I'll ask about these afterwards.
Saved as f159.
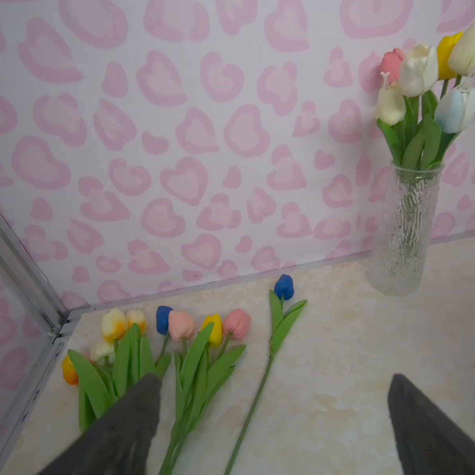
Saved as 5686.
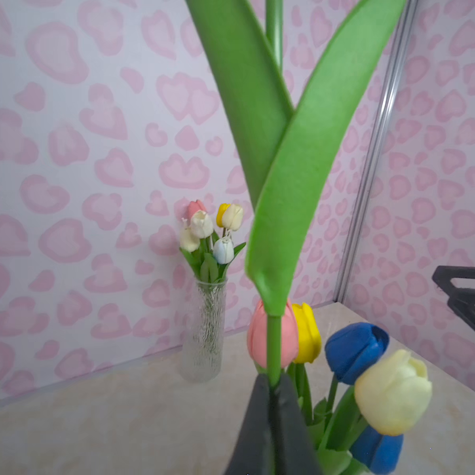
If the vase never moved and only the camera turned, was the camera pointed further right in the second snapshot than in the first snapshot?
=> yes
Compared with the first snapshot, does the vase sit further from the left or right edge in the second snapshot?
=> right
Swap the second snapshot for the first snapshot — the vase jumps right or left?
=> right
